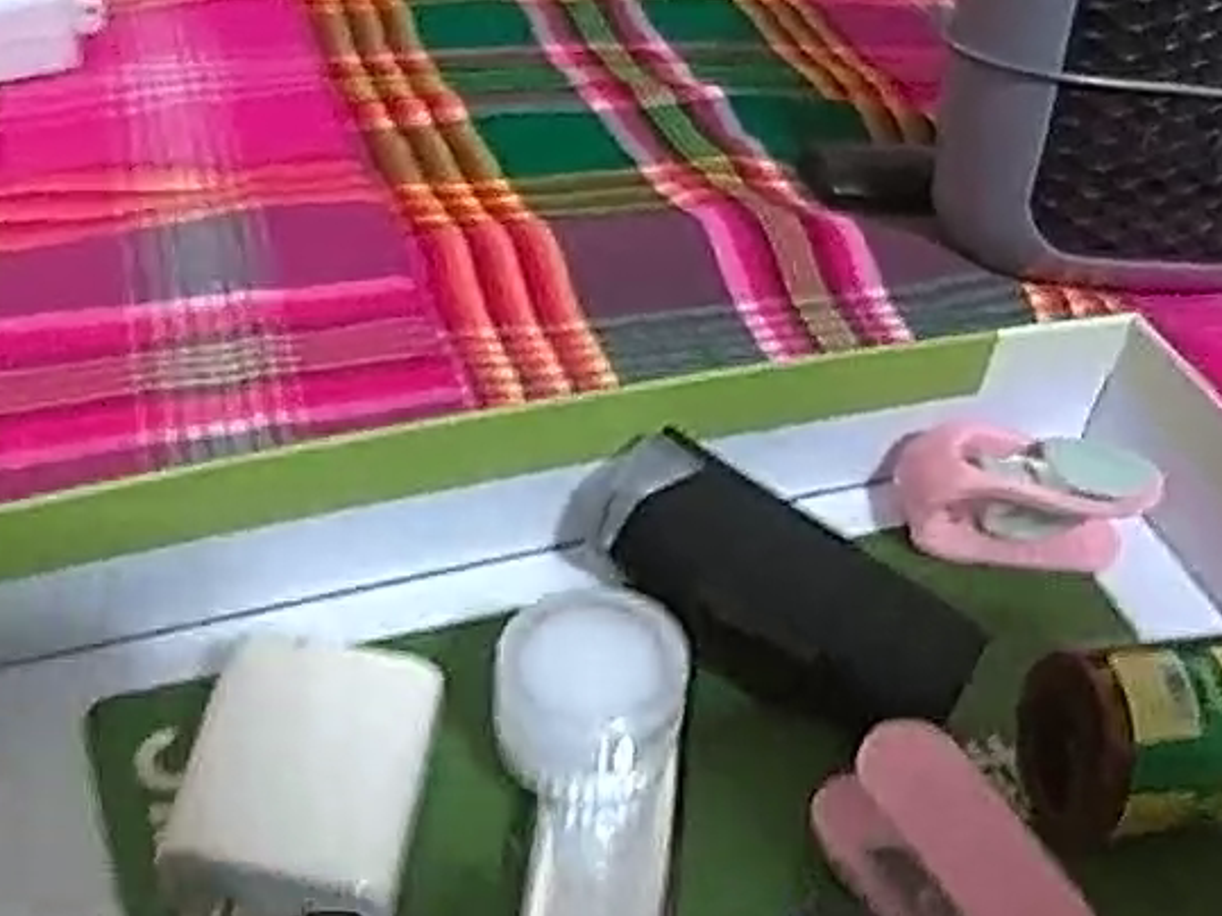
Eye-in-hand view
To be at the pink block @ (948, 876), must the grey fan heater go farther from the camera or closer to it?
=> Closer
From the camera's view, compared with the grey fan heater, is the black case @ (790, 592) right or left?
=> Left
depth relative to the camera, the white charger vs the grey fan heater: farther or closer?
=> Closer
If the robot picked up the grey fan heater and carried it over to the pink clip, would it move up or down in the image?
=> Down
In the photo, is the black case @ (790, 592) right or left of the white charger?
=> Right
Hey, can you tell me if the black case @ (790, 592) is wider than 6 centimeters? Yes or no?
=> No
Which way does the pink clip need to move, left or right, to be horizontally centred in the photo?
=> Left
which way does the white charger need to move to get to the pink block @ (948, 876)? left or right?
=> Right
